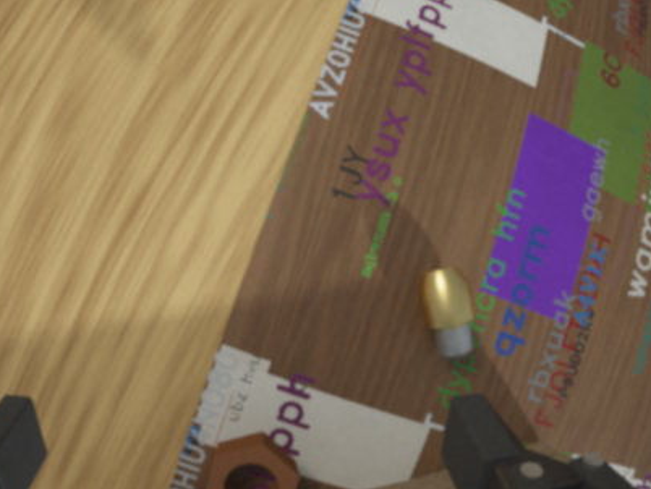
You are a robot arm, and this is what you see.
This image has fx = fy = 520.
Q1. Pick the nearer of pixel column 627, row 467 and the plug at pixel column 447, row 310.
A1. The plug at pixel column 447, row 310.

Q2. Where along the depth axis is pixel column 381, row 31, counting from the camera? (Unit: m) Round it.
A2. Roughly 0.21 meters.

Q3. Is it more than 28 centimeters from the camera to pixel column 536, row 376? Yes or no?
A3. No.

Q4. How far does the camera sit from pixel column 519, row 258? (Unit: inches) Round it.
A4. Roughly 8 inches.

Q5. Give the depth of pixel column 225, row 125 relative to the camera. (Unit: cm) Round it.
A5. Roughly 20 centimeters.

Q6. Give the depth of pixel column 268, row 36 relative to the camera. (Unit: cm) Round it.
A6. Roughly 20 centimeters.

